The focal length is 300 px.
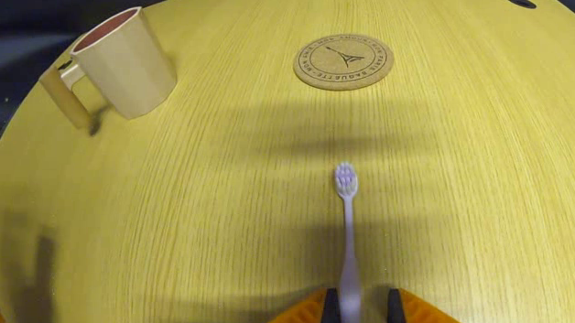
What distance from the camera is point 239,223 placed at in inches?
7.09

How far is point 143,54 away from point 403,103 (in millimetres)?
230

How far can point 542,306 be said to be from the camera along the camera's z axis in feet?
0.332

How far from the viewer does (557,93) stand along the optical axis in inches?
7.14

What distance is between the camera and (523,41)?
9.13 inches

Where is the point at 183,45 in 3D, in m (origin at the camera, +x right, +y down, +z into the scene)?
(-0.142, -0.167, 0.339)

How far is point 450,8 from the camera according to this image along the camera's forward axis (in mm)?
288

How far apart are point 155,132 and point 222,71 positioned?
93 mm

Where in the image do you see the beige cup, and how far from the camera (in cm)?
[126, 65], 22.0 cm

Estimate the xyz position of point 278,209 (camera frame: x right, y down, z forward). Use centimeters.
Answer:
(-0.6, 3.4, 18.0)

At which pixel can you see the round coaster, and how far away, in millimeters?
(342, 61), 250 millimeters

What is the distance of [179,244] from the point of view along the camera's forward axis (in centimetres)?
18.0

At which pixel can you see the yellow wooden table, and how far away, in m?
(543, 181), 0.144 m

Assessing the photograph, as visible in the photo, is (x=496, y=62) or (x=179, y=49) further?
(x=179, y=49)

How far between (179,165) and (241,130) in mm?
58

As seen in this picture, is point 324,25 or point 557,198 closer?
point 557,198

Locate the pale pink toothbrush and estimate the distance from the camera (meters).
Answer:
(348, 244), 0.155 meters

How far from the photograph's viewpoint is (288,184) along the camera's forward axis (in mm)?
189

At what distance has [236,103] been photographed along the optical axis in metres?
0.245

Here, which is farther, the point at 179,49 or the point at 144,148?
the point at 179,49

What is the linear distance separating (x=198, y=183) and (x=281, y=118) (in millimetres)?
83
